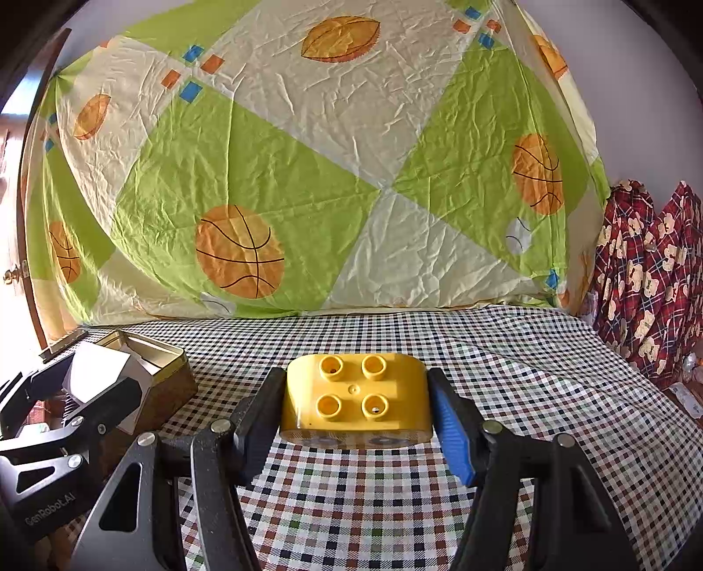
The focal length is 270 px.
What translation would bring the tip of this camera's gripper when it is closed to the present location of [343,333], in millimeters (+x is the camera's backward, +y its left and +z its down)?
(-269, 17, 10)

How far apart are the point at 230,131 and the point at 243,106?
0.160 feet

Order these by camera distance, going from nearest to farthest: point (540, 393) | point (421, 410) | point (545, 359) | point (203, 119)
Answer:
point (421, 410) → point (540, 393) → point (545, 359) → point (203, 119)

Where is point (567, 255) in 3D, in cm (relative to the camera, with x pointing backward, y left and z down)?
(-40.5, -42.0, -9.3)

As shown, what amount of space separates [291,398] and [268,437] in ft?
0.06

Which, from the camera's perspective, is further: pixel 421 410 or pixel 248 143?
pixel 248 143

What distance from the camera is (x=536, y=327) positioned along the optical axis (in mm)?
351

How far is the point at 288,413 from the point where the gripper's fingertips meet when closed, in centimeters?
4.6

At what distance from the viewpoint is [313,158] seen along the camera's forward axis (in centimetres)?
35.8

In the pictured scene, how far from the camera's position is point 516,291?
438 mm

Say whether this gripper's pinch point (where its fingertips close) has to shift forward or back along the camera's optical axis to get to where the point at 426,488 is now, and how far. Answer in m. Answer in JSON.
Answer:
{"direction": "forward", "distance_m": 0.026}

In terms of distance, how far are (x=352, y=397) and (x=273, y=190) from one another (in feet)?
1.19

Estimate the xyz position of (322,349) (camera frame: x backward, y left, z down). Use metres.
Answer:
(-0.358, 0.044, 0.063)

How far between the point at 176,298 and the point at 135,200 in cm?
20.7

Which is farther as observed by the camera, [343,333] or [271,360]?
[343,333]

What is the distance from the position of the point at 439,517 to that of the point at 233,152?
19.46 inches

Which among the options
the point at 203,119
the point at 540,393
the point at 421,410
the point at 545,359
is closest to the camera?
the point at 421,410

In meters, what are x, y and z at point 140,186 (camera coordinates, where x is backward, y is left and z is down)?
(-0.333, 0.381, -0.206)

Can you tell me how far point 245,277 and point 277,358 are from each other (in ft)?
0.49

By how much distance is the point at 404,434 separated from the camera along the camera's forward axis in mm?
89

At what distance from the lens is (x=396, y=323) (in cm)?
41.9

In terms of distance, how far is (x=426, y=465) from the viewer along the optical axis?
0.17 meters

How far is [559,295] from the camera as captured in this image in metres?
0.43

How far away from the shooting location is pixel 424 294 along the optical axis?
43.7cm

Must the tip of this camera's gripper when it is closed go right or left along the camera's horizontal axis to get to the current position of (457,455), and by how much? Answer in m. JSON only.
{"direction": "right", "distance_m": 0.031}

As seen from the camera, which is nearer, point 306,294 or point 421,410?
point 421,410

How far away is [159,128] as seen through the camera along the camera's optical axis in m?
0.30
